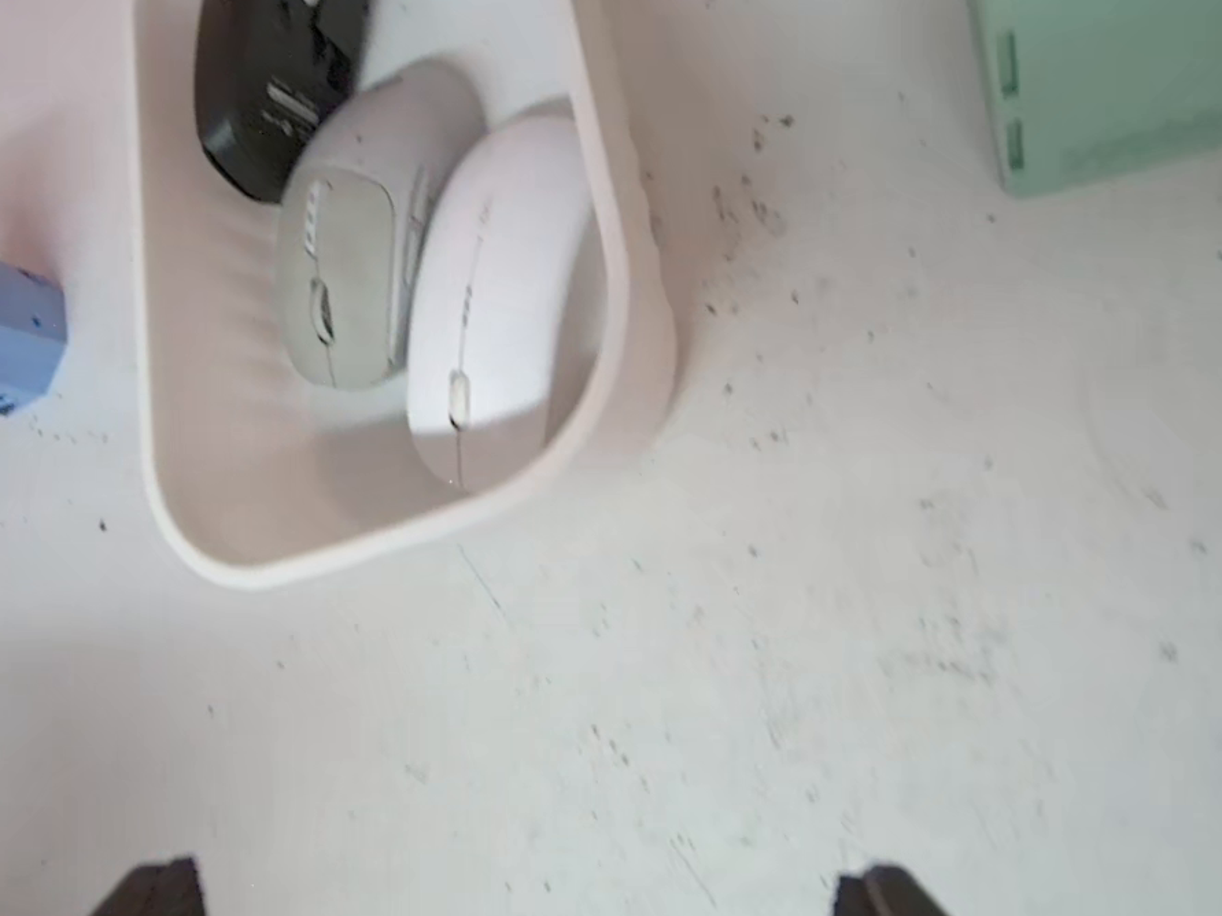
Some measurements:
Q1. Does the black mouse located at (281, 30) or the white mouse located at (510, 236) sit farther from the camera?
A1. the black mouse

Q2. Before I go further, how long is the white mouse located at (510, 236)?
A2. 113 millimetres

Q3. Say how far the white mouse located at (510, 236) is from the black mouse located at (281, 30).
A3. 125 millimetres

